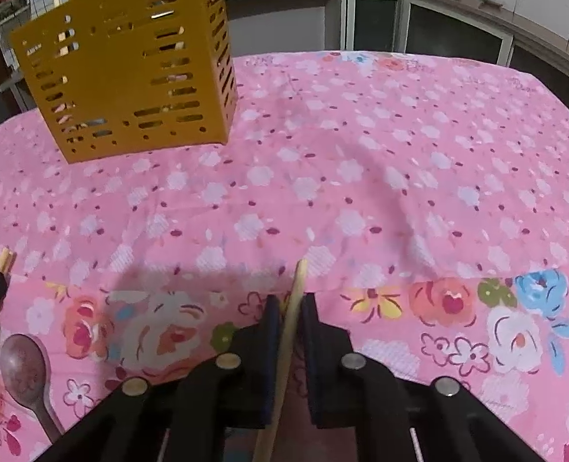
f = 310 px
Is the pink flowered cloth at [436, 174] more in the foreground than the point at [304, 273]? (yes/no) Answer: no
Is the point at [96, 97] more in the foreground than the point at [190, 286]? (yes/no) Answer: no
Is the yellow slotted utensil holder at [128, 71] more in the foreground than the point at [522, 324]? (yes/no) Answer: no
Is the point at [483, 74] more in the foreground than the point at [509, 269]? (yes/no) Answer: no
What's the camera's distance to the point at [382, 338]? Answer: about 0.116 meters
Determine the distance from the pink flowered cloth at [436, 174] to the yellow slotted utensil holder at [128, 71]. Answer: about 0.208 meters
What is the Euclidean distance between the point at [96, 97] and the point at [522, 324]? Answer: about 0.289 meters
